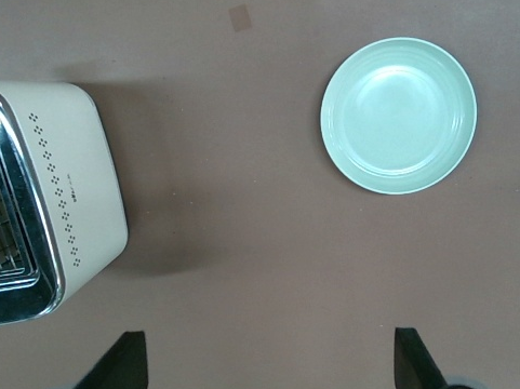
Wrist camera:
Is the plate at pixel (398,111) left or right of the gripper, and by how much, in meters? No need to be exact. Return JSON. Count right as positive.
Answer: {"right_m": 0.14}
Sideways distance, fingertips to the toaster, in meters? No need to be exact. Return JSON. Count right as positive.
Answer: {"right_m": -0.25}
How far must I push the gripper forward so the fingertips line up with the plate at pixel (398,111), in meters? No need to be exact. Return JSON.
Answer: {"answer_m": 0.40}
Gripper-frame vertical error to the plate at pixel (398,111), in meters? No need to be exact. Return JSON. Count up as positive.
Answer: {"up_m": 0.12}
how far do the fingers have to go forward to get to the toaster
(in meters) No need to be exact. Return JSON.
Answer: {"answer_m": 0.24}
